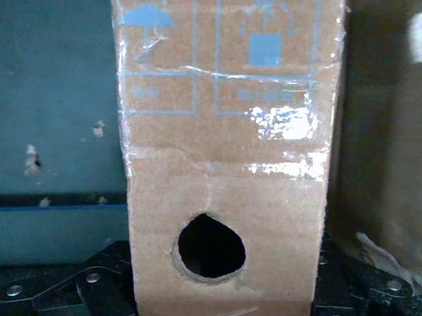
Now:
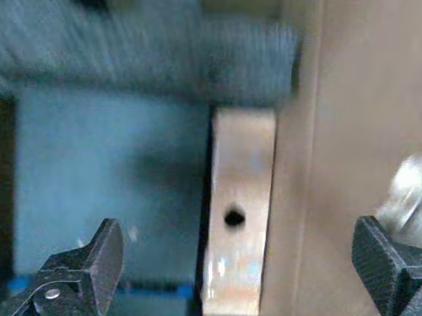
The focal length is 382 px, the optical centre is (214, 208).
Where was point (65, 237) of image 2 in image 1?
[15, 145]
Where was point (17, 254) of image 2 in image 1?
out of view
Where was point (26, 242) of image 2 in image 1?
out of view
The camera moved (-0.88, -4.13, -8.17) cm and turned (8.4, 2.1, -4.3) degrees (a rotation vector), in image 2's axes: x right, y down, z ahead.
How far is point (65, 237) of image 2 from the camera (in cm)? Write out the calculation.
Match in image 1: (15, 145)
Lens distortion: small
With the camera's turn undone = (15, 145) rotated by (-8.4, -2.1, 4.3) degrees = (4, 186)
Shift in x = 4 - 65 = -61 px
Pixels from centre = 4 - 214 = -210 px
Depth = (focal length × move right - pixels from centre × move ahead) / shift = (382 × (-0.88) - (-210) × (-8.17)) / (-61) = (-336.16 - 1715.7) / (-61) = -2051.86 / (-61) = 33.6 cm
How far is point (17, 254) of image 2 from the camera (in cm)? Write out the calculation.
Match in image 1: out of view, so can't triangulate
Depth ≈ 33.4 cm
